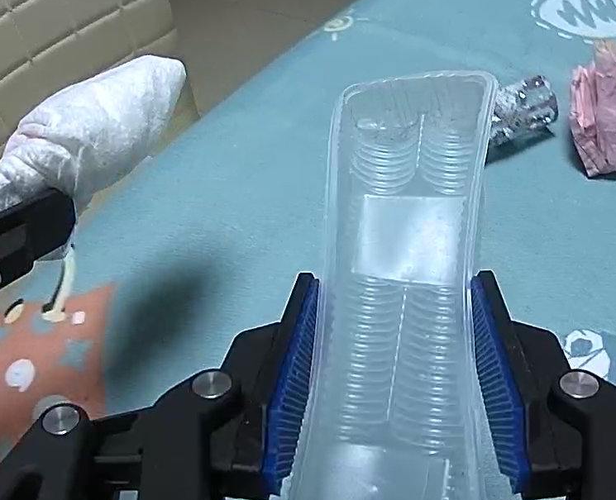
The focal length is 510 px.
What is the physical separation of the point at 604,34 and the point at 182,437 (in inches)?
15.12

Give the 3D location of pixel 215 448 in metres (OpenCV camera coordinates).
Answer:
(-0.015, 0.031, 0.074)

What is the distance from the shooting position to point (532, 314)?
0.198 m

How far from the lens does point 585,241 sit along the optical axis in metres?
0.213

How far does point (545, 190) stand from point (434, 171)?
0.350 ft

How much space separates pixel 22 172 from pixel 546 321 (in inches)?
7.86

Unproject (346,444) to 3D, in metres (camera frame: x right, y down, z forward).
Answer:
(0.009, 0.053, 0.132)

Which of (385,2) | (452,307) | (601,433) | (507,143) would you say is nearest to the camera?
(601,433)

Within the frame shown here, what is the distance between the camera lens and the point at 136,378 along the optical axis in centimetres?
20.4

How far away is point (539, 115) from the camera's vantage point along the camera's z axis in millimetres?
241

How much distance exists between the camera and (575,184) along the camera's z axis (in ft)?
0.764

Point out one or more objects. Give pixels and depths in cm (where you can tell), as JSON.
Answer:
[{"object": "crumpled pink wrapper", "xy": [606, 128], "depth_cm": 21.9}, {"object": "foil blister pack", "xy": [519, 119], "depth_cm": 23.8}, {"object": "long clear plastic tray", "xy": [403, 217]}]

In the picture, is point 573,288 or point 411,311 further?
point 573,288

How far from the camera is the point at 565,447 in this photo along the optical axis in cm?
6.6

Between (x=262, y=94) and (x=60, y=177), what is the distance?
190mm

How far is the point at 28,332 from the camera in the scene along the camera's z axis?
222mm

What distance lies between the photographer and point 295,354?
9.6 cm

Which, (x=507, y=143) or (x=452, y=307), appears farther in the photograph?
(x=507, y=143)
